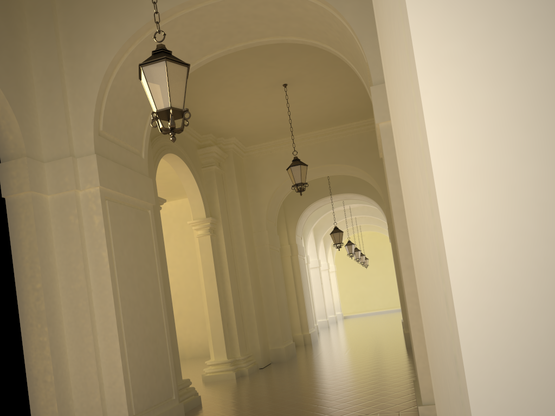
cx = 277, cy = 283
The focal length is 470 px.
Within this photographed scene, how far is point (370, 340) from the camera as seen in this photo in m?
16.6

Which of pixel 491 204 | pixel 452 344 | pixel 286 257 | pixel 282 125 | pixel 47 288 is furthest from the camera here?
pixel 286 257

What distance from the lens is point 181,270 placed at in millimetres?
19991

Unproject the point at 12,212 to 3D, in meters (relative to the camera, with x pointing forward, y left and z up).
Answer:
(6.01, 3.36, 0.91)

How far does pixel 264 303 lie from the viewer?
47.4 ft

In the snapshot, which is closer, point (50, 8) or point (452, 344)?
point (452, 344)

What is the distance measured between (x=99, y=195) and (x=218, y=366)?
23.5ft

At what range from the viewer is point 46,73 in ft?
20.5

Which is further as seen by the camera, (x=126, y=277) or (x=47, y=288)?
(x=126, y=277)

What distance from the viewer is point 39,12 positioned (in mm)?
6294

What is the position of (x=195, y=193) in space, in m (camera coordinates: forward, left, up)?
(12.42, 2.14, 2.37)

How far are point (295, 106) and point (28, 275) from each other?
27.0ft

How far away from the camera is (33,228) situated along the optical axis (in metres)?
5.94

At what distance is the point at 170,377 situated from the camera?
732 centimetres

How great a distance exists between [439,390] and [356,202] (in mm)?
22429

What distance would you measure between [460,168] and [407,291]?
14.8ft

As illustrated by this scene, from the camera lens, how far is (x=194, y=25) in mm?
6381

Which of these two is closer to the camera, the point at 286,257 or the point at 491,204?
the point at 491,204

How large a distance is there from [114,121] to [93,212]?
4.65 ft

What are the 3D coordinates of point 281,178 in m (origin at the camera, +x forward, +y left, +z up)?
(14.35, -0.11, 3.18)

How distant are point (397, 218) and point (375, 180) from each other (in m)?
8.83

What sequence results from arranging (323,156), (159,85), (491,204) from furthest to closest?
1. (323,156)
2. (159,85)
3. (491,204)

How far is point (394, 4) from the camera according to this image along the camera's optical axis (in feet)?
3.74
